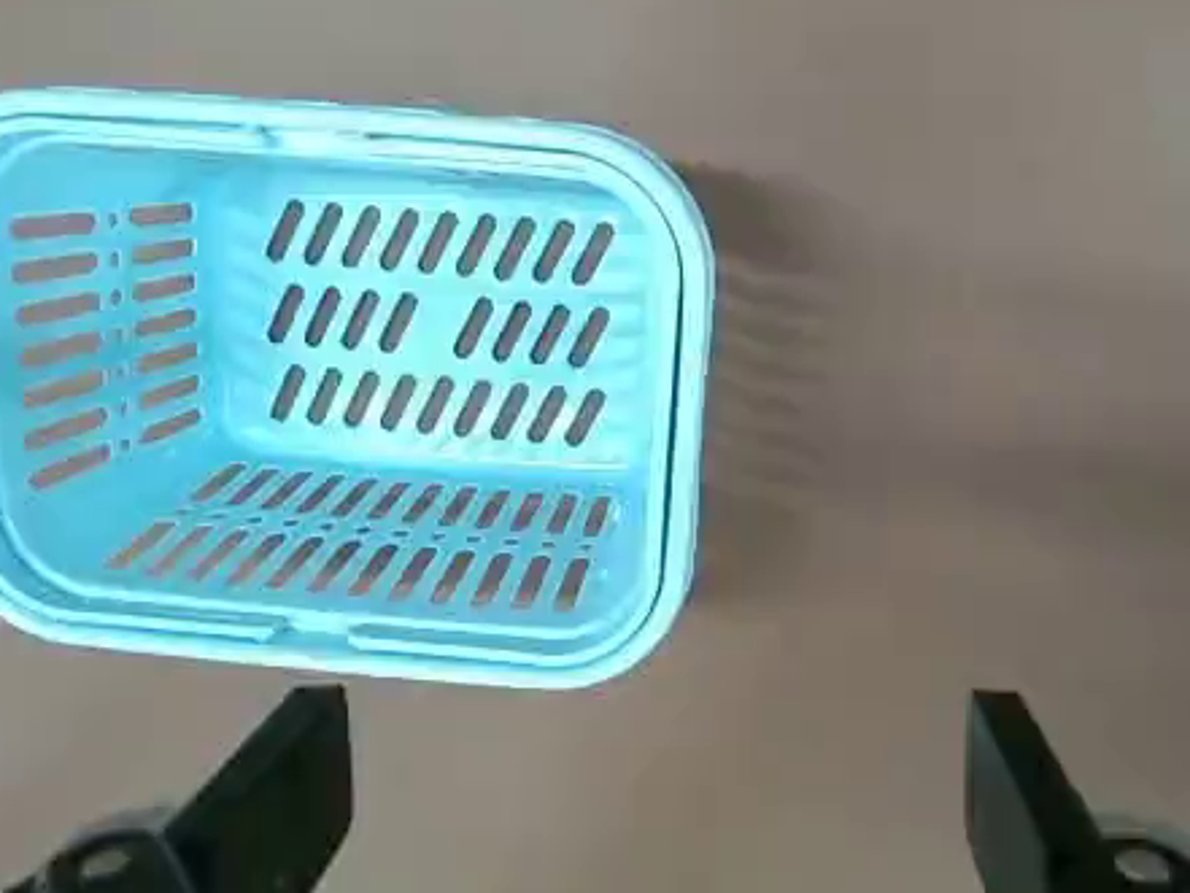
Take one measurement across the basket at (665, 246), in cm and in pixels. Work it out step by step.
Real size ≈ 23.5 cm
Edges: (282, 663), (319, 104)
Size in the image = √((319 − 282)² + (663 − 104)²) = 560 px
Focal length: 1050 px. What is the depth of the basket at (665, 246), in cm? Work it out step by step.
Depth = focal length × real size / size in the image = 1050 × 23.5 / 560 = 44.1 cm
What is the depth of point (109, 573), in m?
0.474
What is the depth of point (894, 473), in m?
0.605
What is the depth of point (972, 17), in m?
0.548
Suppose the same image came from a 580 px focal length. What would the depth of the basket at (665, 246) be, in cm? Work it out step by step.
Depth = focal length × real size / size in the image = 580 × 23.5 / 560 = 24.3 cm
